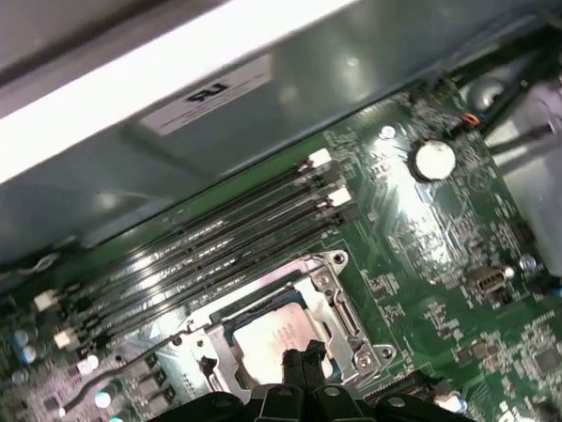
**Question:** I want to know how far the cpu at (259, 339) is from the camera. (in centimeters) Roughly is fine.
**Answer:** Maybe 19 centimeters.

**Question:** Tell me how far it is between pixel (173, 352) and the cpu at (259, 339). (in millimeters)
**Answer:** 48 millimeters

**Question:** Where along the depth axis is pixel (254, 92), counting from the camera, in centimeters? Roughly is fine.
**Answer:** The depth is 10 centimeters.

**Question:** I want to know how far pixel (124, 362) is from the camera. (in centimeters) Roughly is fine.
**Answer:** Approximately 19 centimeters.

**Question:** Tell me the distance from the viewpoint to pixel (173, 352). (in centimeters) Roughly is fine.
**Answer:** Roughly 19 centimeters from the viewpoint.

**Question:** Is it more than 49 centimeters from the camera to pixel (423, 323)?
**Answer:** no

